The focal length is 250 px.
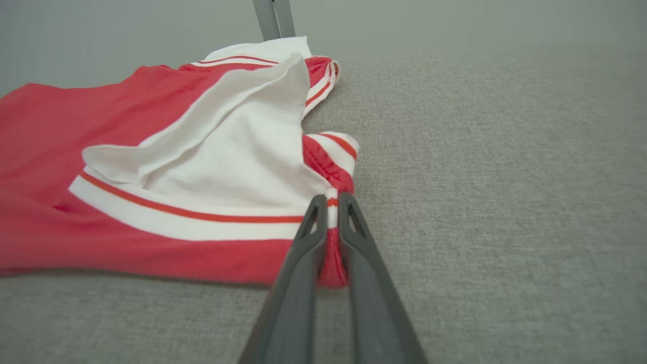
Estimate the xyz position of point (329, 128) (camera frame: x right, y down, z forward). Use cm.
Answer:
(0.5, -3.6, 17.2)

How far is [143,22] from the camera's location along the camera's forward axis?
0.556 m

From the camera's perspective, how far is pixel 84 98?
24.6cm

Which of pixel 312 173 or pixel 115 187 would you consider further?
pixel 115 187

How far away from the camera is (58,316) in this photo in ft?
0.348

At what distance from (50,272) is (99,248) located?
0.042 m

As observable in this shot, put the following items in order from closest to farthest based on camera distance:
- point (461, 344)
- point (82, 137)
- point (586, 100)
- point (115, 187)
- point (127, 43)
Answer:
point (461, 344) < point (115, 187) < point (586, 100) < point (82, 137) < point (127, 43)

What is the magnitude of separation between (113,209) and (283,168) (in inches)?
3.67

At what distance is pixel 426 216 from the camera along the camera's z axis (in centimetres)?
11.7

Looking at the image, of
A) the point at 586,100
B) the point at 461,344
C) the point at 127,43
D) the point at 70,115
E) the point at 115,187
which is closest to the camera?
the point at 461,344

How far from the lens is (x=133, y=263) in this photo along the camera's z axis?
0.109 meters

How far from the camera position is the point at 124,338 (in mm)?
97

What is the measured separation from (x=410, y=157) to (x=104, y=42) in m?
0.817

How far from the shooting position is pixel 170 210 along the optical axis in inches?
4.74

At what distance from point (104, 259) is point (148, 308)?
0.104 ft

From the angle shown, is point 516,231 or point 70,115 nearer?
point 516,231

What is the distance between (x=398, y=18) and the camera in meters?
0.495

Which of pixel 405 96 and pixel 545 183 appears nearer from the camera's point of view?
pixel 545 183

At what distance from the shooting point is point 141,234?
0.114m

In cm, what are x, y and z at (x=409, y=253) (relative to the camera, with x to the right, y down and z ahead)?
(3.7, 3.1, 10.6)

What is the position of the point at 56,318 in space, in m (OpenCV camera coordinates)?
(-0.120, 0.062, 0.105)

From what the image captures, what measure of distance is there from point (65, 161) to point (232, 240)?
0.164 meters

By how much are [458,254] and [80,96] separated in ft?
1.195
